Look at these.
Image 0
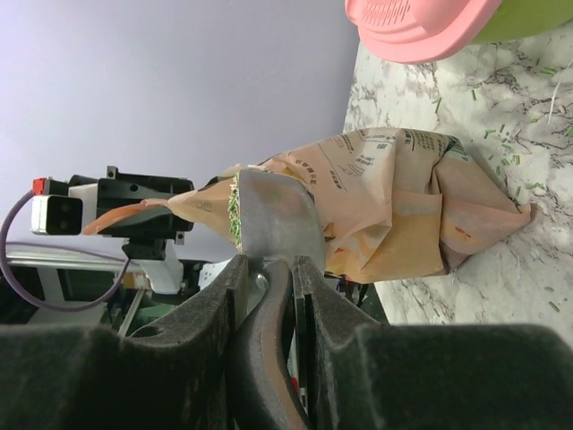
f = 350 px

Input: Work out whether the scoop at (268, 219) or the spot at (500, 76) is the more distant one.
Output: the spot at (500, 76)
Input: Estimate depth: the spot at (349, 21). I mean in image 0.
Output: roughly 69.1 centimeters
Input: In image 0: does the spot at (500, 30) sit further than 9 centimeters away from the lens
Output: yes
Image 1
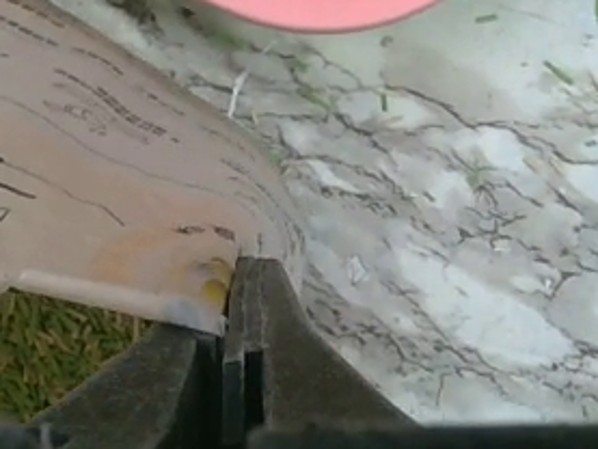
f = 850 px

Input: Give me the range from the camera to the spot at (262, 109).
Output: roughly 32.0 centimeters
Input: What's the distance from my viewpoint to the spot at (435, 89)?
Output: roughly 32.1 centimeters
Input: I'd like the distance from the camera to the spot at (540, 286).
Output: roughly 32.7 centimeters
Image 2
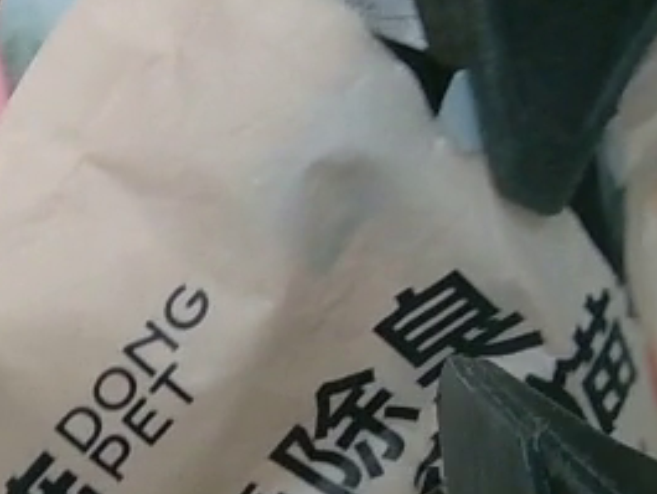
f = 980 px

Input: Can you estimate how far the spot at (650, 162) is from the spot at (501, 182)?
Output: roughly 7.0 centimeters
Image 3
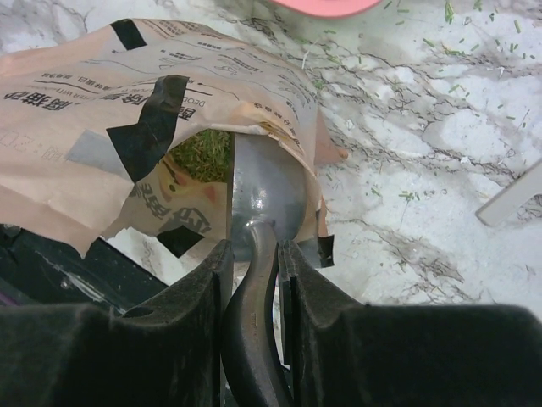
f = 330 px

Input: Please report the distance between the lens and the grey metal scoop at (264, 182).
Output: roughly 15.9 centimeters
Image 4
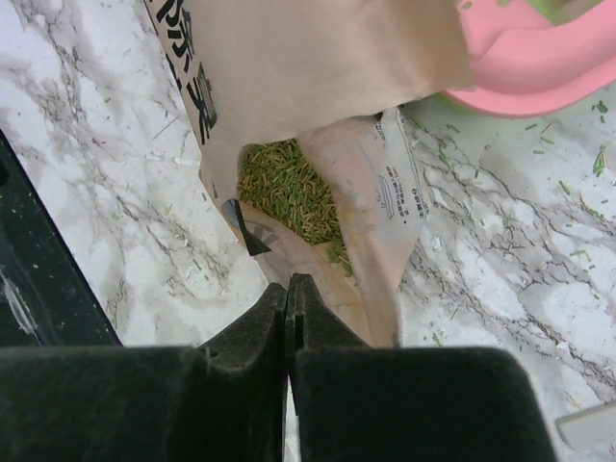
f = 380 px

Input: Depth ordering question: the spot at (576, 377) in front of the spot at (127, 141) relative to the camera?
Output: yes
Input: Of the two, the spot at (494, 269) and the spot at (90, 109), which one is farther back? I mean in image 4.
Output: the spot at (90, 109)
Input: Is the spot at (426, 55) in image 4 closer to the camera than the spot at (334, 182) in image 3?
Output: yes
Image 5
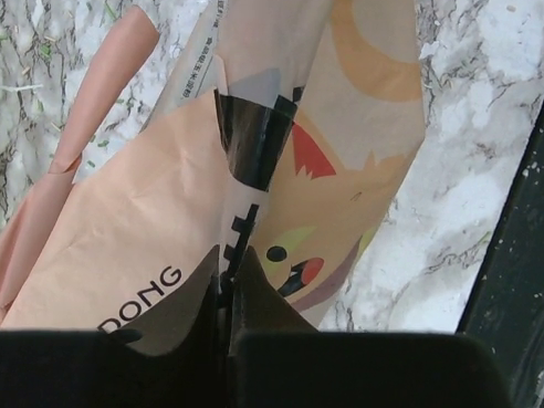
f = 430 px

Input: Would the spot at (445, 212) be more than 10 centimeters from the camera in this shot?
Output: yes
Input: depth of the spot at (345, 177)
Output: roughly 15.6 centimeters
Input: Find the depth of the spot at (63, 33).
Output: roughly 24.5 centimeters
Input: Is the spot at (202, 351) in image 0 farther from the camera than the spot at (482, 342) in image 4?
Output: no
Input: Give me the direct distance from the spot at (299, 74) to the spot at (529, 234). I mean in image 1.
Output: roughly 10.6 centimeters
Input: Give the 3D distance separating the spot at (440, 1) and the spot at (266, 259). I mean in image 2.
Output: roughly 4.9 centimeters
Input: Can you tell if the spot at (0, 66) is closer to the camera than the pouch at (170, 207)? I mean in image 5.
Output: no
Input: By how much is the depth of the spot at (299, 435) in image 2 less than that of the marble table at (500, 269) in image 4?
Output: 14.4 centimeters
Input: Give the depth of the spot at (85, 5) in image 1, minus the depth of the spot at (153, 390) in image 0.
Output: 26.7 centimeters
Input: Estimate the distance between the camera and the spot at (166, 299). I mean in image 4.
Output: roughly 33.0 centimeters
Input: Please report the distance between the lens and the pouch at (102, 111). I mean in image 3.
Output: roughly 15.9 centimeters
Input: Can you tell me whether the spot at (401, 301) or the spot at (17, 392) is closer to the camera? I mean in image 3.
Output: the spot at (17, 392)
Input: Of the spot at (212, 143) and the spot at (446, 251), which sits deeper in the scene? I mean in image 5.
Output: the spot at (446, 251)
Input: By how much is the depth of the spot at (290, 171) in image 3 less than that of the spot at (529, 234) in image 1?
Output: 15.7 centimeters
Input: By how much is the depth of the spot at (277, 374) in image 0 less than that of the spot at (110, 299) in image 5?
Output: 6.9 centimeters
